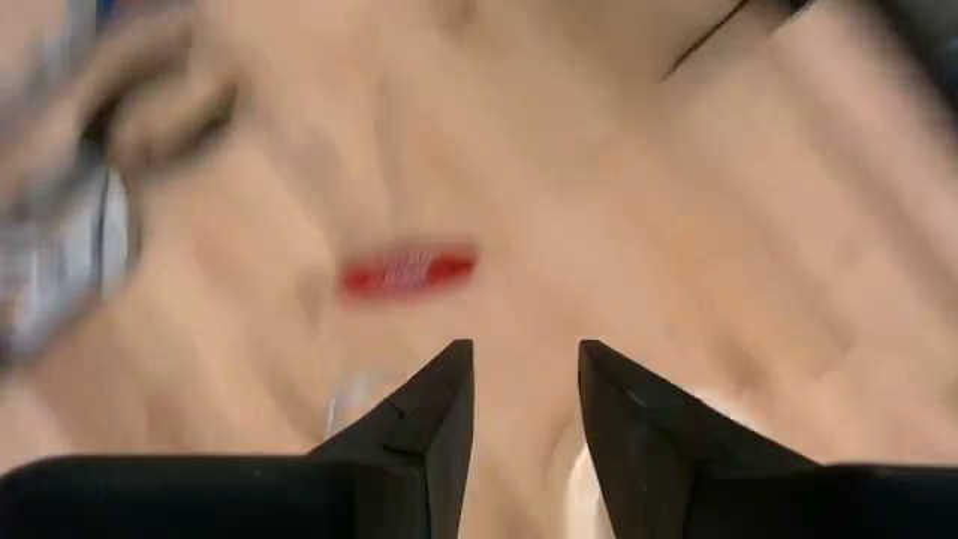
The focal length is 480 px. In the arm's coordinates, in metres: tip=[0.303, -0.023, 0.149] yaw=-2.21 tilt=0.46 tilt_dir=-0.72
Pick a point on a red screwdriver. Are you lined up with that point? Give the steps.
Red screwdriver: pixel (406, 273)
Where the gripper would land: (487, 335)
Offset right in the picture ≈ -0.044 m
Offset up in the picture ≈ 0.032 m
Picture right, in the arm's axes = (cos(yaw), sin(yaw)) = (cos(-2.21), sin(-2.21)) = (-0.597, -0.803)
Picture up, in the arm's axes = (-sin(yaw), cos(yaw)) = (0.803, -0.597)
Move = offset right × picture right + offset up × picture up = -0.044 × (-0.597, -0.803) + 0.032 × (0.803, -0.597) = (0.052, 0.016) m
Goal = tip + move = (0.303, -0.023) + (0.052, 0.016) = (0.355, -0.007) m
Distance to move = √(0.052² + 0.016²) = 0.054 m
Lined up (within 0.02 m)? 0.054 ≥ 0.02, so no
